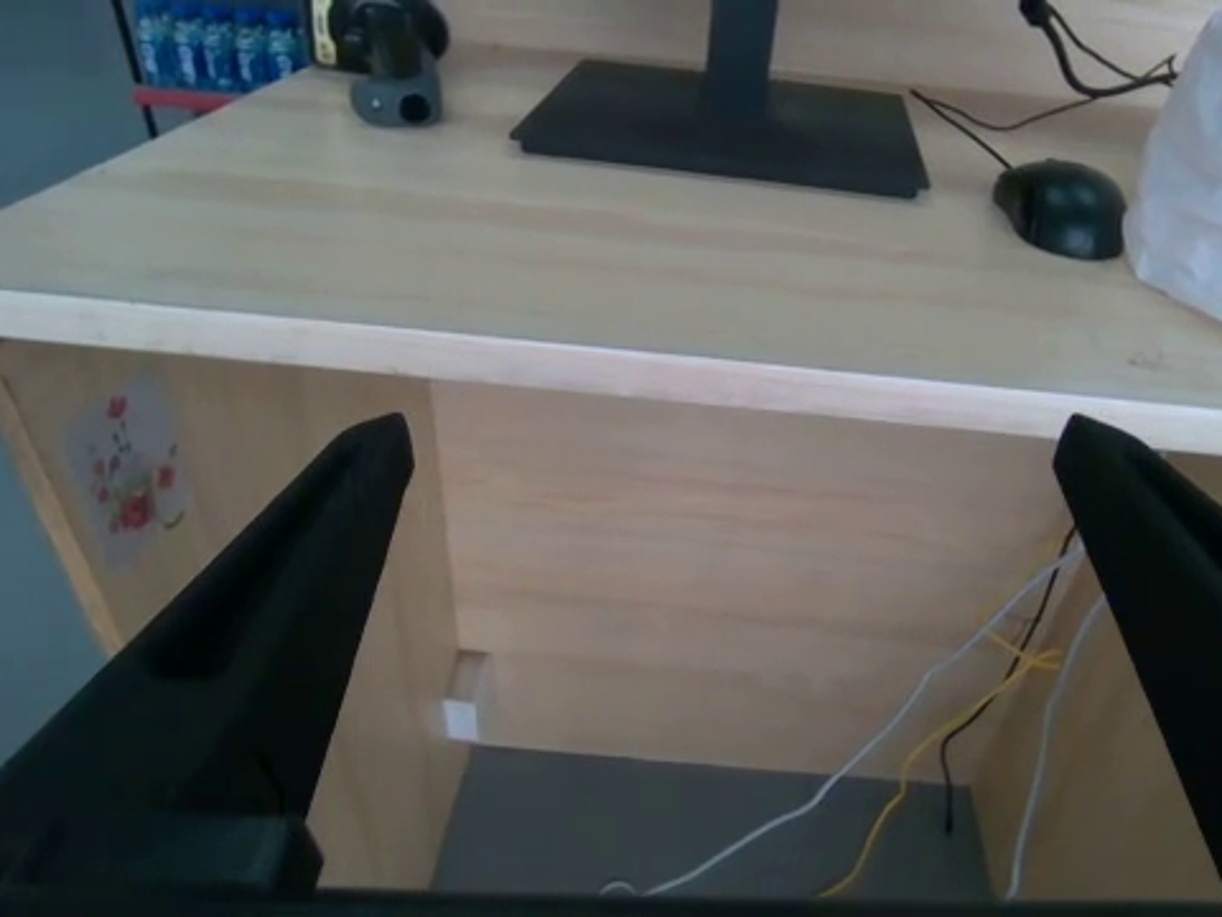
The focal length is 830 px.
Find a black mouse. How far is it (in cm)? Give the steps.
Location: (1062, 202)
Edge pixels: (995, 199), (1121, 217)
Size in pixels = sqrt((1121 - 995)**2 + (217 - 199)**2) = 127 px
Physical size ~ 6.1 cm
Distance = focal length * physical size / size in pixels = 830 * 6.1 / 127 = 39.9 cm
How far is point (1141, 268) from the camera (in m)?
0.372
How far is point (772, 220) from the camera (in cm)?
39.3
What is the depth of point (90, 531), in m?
0.438
